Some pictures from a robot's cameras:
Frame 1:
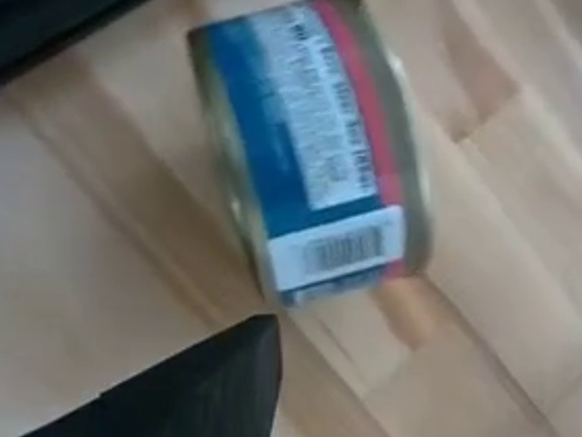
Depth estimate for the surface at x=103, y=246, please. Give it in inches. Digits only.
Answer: 8.7
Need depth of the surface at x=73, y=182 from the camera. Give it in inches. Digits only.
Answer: 8.7
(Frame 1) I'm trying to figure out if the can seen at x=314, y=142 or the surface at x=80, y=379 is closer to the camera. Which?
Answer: can seen at x=314, y=142
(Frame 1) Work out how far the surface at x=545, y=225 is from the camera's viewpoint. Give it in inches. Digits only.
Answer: 9.7
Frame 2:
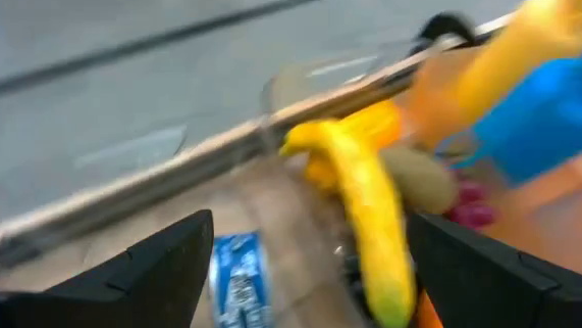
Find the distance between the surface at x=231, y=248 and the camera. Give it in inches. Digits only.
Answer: 7.8
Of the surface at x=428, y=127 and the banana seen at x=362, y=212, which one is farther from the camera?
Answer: surface at x=428, y=127
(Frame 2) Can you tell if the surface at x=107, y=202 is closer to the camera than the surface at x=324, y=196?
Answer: Yes.
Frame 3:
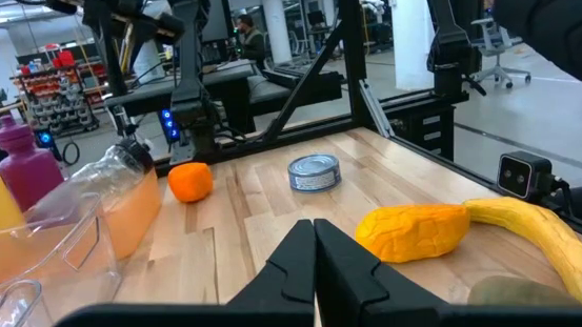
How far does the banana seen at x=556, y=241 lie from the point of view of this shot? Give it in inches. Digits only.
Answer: 11.6
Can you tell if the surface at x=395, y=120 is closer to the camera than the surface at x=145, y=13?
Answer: No.
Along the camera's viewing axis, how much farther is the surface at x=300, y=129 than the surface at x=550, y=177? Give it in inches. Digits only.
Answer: 16.7
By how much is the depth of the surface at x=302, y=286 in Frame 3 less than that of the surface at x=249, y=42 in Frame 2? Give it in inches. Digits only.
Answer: 56.7
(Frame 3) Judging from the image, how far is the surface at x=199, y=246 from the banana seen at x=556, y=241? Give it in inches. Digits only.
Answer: 15.1
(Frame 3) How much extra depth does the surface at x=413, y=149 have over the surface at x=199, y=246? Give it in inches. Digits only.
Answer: 6.9
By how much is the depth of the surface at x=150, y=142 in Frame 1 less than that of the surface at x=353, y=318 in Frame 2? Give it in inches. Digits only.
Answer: 1.6
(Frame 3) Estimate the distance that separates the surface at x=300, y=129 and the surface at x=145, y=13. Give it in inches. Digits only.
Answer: 15.9
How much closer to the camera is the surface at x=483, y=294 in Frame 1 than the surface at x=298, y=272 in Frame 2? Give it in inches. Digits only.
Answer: 1.5
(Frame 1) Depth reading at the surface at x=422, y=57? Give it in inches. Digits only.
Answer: 9.7
